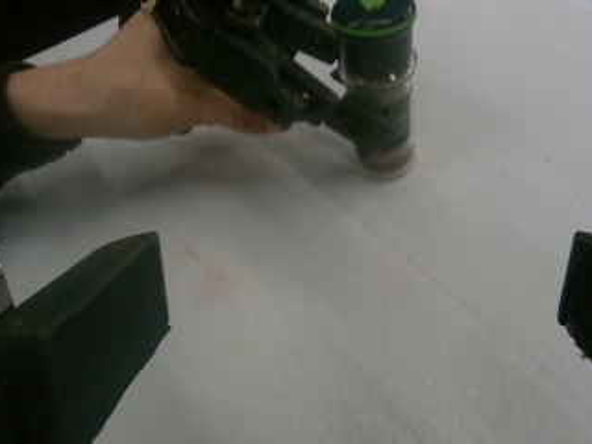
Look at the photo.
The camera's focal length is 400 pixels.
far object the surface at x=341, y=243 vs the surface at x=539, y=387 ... The surface at x=341, y=243.
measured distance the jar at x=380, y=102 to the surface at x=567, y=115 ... 15 centimeters.
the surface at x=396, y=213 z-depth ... 25 centimeters.
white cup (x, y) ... White cup not found.
